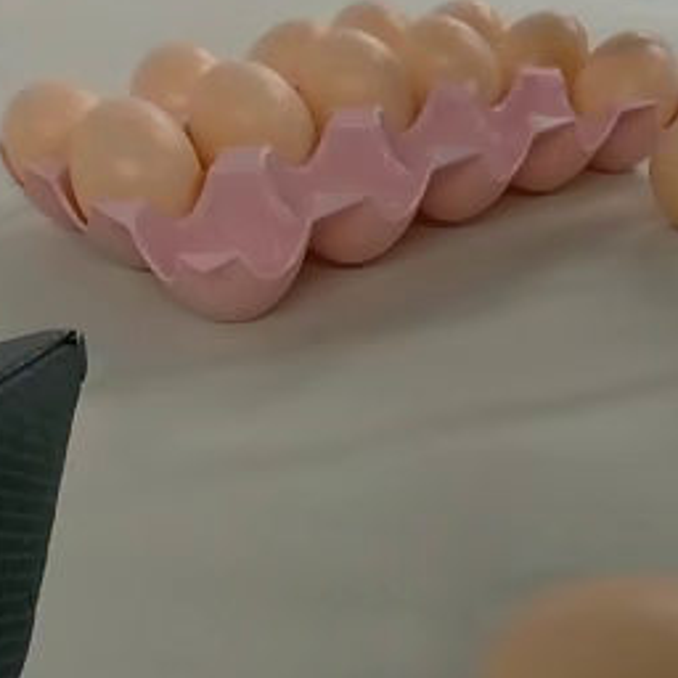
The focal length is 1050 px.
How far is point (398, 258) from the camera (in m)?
0.332
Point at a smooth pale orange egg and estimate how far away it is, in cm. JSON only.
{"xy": [247, 104], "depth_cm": 31.7}
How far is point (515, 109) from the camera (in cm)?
35.1
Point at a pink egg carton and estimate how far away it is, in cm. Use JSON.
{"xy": [342, 207], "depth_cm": 29.9}
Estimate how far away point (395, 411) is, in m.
0.257
